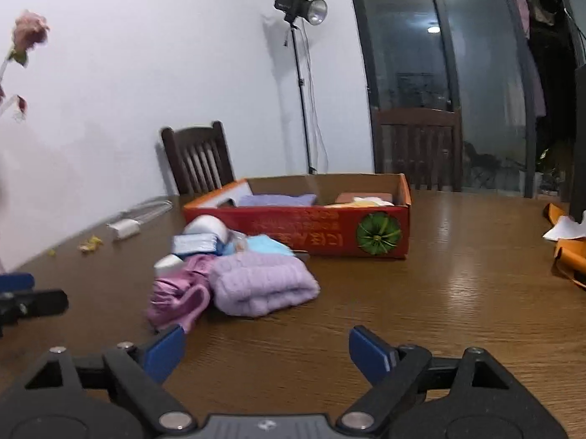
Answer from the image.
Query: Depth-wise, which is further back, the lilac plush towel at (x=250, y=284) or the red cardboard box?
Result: the red cardboard box
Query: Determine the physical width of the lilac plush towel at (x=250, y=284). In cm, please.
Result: roughly 6.1 centimetres
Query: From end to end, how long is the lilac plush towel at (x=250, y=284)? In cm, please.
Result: roughly 9.5 centimetres
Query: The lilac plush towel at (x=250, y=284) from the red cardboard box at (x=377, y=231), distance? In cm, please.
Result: roughly 17.1 centimetres
